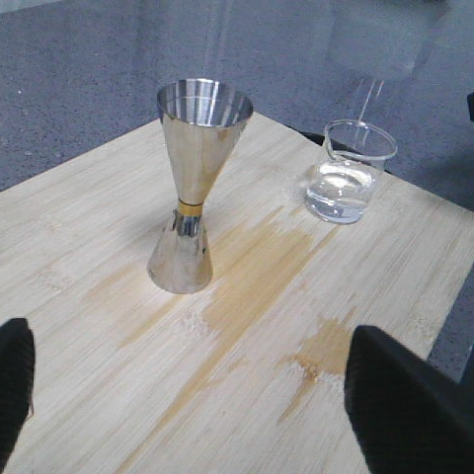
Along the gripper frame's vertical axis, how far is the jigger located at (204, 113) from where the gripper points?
up: 35 mm

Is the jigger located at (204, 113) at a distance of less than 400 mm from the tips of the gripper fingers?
yes

